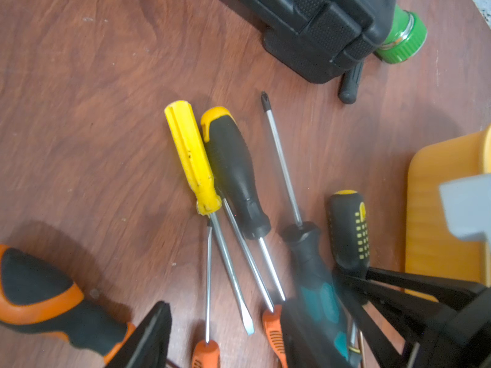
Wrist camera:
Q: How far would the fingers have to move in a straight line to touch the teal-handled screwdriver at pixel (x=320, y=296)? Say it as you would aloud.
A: Four inches.
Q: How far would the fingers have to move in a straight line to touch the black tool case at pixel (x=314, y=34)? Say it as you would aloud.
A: Seven inches.
